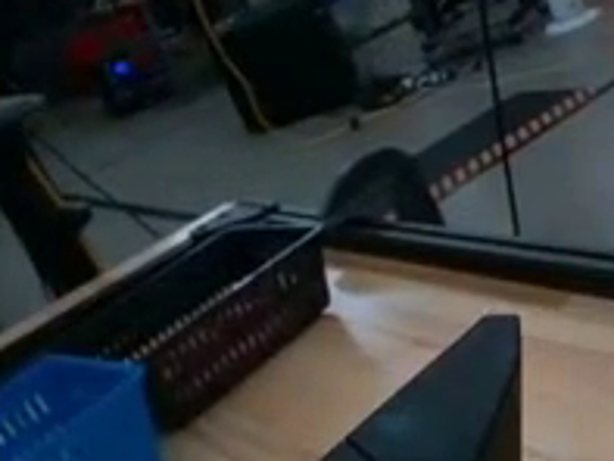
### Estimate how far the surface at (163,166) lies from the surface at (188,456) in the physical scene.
15.3 feet

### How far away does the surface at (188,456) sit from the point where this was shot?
1.9 feet

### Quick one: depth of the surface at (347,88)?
16.4 feet

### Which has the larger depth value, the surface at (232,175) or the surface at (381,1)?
The surface at (381,1)

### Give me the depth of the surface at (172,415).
2.0 feet

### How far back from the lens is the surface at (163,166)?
17.0 feet

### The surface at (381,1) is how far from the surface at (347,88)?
1.9 feet

